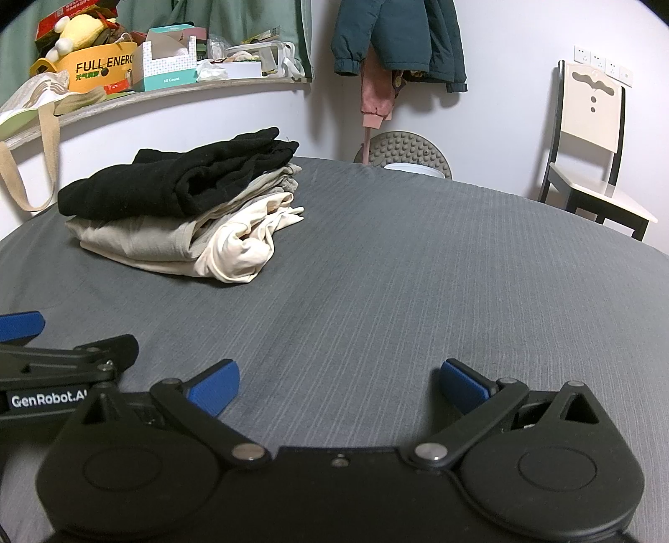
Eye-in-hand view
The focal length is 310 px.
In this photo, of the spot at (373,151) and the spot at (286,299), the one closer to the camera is the spot at (286,299).
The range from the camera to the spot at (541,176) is 115.5 cm.
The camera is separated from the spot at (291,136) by 102.6 cm.
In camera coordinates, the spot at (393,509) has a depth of 4.1 cm.
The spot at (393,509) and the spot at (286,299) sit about 15.6 cm from each other.
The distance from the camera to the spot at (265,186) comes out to 23.2 cm.
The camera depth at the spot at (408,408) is 13.1 cm.
